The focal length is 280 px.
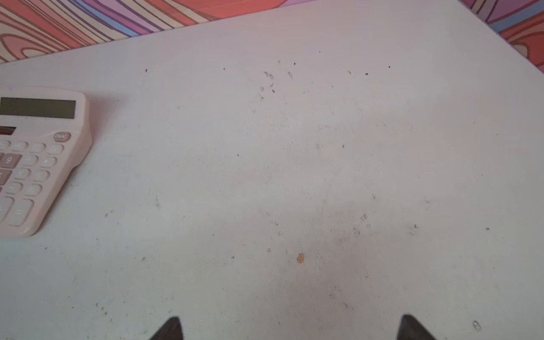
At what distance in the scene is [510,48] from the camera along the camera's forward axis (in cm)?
33.4

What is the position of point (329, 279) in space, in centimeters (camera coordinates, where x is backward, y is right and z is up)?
(-21.5, 4.4, -7.9)

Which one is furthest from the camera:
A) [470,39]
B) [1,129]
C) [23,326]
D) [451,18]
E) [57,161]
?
[451,18]

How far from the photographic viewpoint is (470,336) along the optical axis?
0.600 feet

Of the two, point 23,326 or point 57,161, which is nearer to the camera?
point 23,326

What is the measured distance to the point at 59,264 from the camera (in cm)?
25.1

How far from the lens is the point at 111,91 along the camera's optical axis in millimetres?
379

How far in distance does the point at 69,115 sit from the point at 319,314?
0.31 meters

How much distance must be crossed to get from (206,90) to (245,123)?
8.0 cm

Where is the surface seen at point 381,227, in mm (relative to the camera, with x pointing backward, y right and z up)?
(-232, 92, -45)

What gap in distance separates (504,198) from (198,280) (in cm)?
26.2

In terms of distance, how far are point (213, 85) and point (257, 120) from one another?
0.09m

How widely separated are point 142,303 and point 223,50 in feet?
1.03

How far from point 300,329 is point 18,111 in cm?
35.9

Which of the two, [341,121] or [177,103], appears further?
[177,103]

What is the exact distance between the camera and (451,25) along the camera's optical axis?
0.38 metres

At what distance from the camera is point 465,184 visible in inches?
9.58

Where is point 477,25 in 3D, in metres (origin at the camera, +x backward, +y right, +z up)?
(-0.366, 0.276, 0.180)

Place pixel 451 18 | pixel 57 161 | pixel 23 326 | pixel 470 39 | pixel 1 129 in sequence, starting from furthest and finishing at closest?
pixel 451 18 > pixel 470 39 > pixel 1 129 > pixel 57 161 > pixel 23 326

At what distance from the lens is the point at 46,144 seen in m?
0.30

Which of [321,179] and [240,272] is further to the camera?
[321,179]

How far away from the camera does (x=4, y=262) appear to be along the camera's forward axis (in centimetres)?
26.0

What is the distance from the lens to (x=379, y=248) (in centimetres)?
22.2
